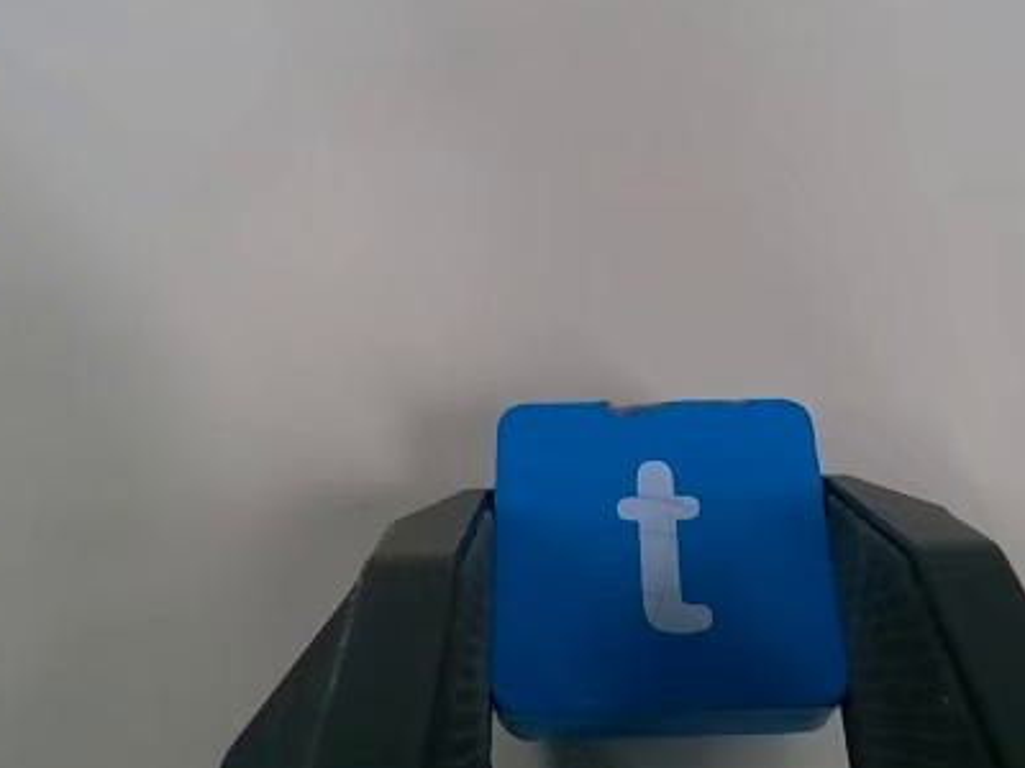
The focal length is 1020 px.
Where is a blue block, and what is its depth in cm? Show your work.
Location: (662, 541)
Endpoints: (670, 405), (670, 733)
Apparent size = 733 - 405 = 328 px
True size: about 3.2 cm
Distance = focal length * true size / apparent size = 1020 * 3.2 / 328 = 10.0 cm
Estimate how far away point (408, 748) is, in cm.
6.2
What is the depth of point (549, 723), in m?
0.09
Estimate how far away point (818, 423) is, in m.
0.12
